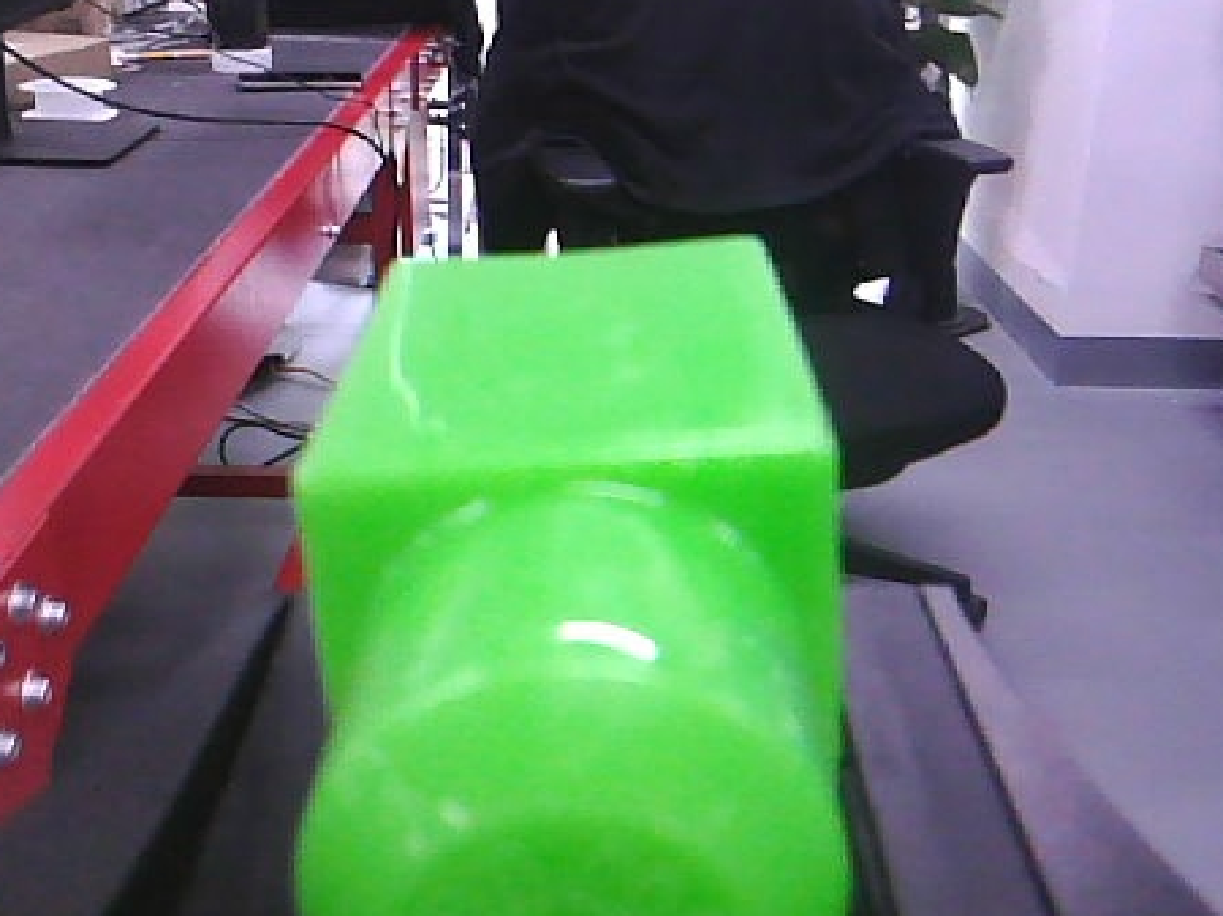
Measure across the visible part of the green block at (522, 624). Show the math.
Real size ≈ 3.5 cm
Endpoints: (314, 626), (841, 623)
Size in the image = √((841 - 314)² + (626 - 623)²) = 527 px
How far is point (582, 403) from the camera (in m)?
0.09
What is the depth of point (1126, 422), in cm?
251.4
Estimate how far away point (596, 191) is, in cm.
158.8
